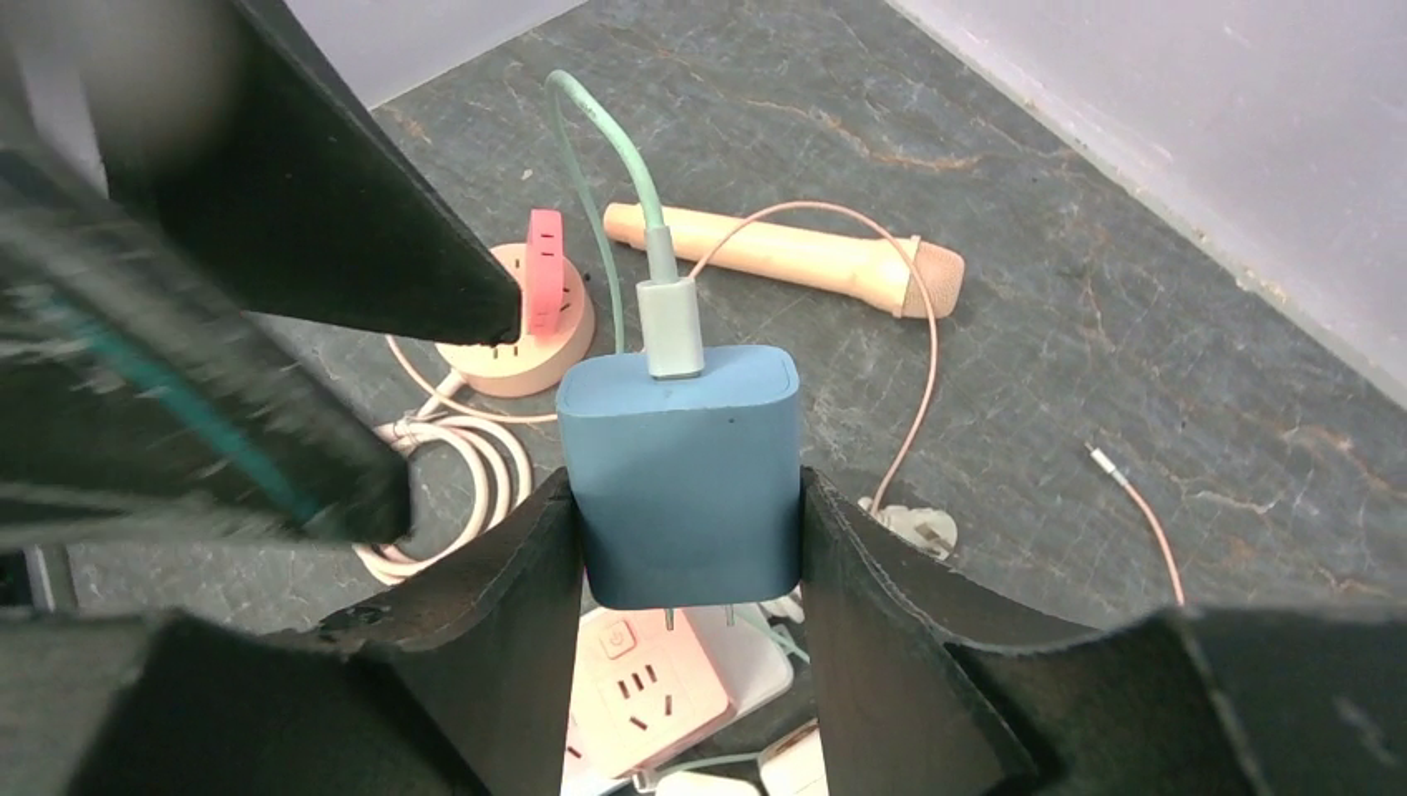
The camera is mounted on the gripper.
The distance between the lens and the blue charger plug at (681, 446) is 12 centimetres.
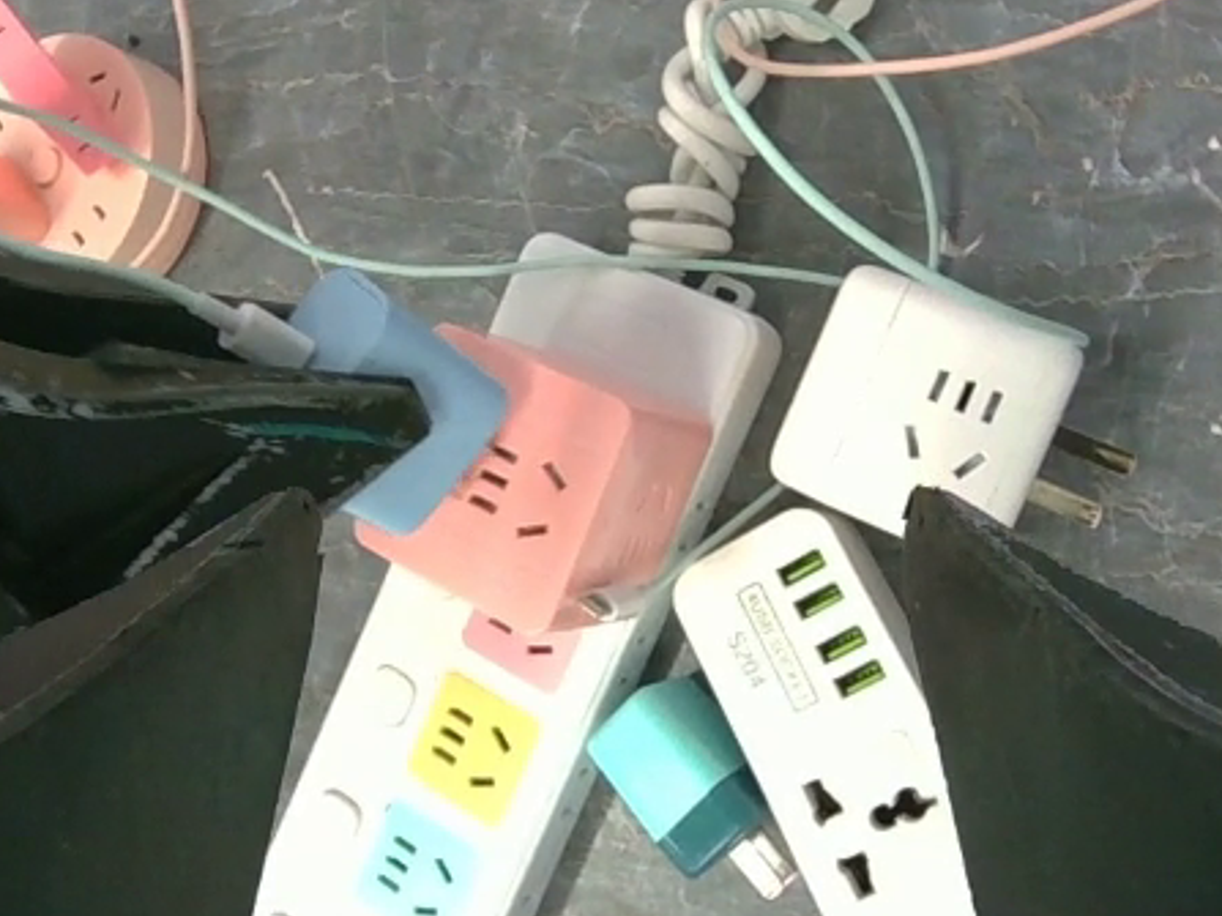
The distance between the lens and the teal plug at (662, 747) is 31 centimetres.
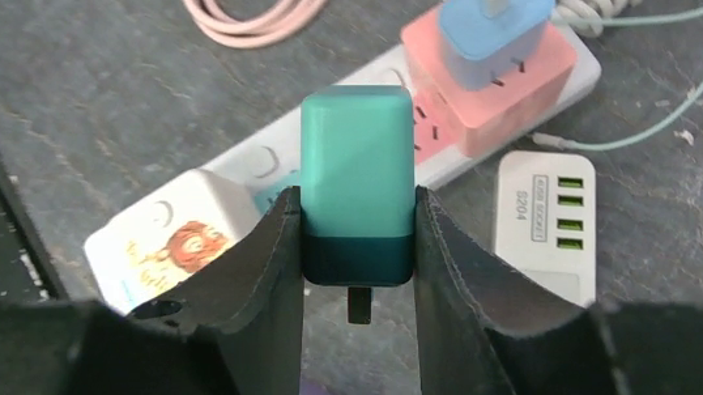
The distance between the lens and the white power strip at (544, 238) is 28 centimetres.
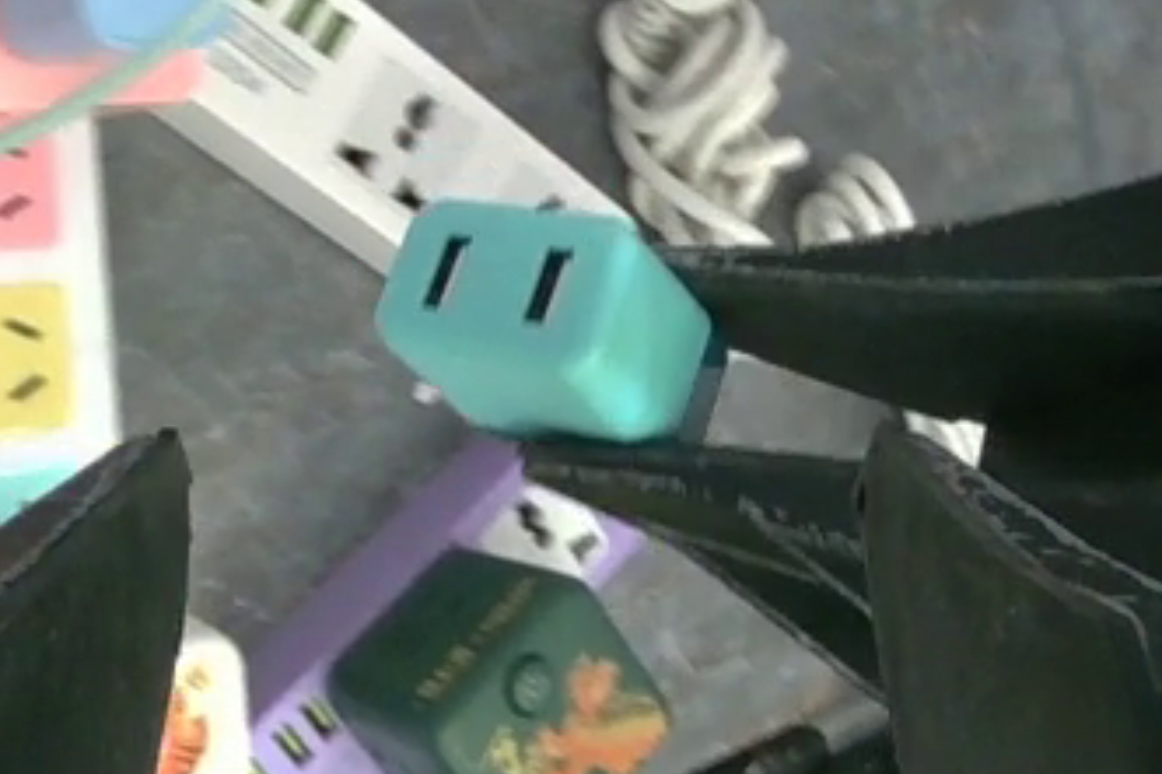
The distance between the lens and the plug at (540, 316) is 22 centimetres.
